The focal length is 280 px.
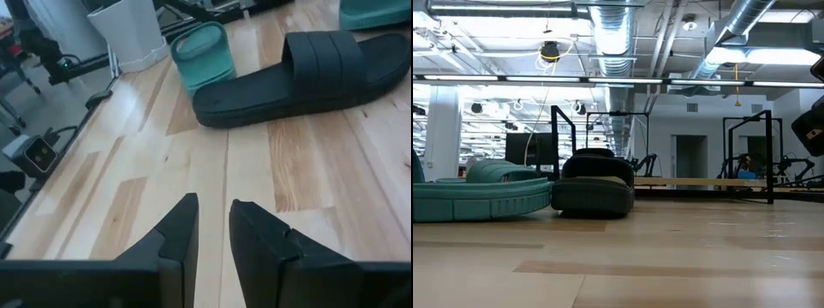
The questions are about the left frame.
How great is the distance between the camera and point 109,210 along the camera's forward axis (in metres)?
0.299

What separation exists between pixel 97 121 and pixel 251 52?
0.969ft

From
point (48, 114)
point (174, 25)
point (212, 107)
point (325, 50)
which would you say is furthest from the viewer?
point (48, 114)

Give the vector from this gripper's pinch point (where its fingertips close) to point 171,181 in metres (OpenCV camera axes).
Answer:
(-0.040, 0.011, 0.191)

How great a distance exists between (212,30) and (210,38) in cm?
1.8

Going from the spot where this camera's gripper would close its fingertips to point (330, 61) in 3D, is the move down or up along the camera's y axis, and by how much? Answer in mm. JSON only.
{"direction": "up", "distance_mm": 110}

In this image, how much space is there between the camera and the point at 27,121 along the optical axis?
3126mm

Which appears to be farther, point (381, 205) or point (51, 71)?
point (51, 71)

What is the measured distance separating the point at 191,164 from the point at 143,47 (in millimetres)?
384

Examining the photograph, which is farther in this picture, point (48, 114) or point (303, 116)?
point (48, 114)

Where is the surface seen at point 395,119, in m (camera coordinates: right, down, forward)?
(0.174, -0.032, 0.266)

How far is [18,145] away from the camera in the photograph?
38.7 centimetres

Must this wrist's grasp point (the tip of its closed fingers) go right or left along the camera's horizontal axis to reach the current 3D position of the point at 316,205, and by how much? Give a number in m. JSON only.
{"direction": "right", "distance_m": 0.084}

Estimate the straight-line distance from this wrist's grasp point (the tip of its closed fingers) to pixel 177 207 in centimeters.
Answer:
2.3

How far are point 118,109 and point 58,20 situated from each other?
11.850 feet

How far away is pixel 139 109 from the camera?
1.527 feet

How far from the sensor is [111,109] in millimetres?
506

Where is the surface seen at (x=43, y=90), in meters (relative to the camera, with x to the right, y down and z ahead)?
(-2.247, -0.883, 3.674)

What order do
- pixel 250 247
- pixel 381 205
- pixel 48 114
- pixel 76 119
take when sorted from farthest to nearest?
pixel 48 114
pixel 76 119
pixel 381 205
pixel 250 247

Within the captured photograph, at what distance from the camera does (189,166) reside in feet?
1.021

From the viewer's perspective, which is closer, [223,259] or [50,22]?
[223,259]

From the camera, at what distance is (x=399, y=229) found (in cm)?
19.2

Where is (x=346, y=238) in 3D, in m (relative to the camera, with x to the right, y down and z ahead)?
(0.097, 0.059, 0.197)

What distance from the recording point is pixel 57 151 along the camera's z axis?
1.393 ft

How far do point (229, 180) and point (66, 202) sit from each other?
211 mm

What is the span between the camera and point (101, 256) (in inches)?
9.98

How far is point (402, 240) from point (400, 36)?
243 mm
